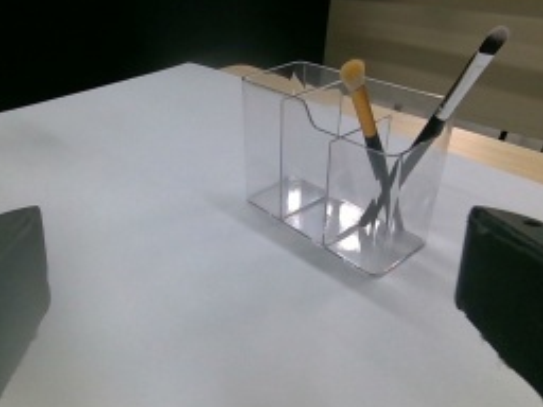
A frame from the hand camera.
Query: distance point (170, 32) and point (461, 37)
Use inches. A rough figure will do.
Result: Somewhere around 36in.
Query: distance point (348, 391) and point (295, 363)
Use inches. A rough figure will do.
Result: Somewhere around 1in.
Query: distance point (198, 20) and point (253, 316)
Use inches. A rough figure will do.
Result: Somewhere around 57in.
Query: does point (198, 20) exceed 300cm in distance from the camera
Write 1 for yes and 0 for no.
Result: 0
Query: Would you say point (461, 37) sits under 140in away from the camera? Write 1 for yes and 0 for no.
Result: 1
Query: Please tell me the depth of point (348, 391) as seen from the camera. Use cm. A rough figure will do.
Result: I'd estimate 23cm.
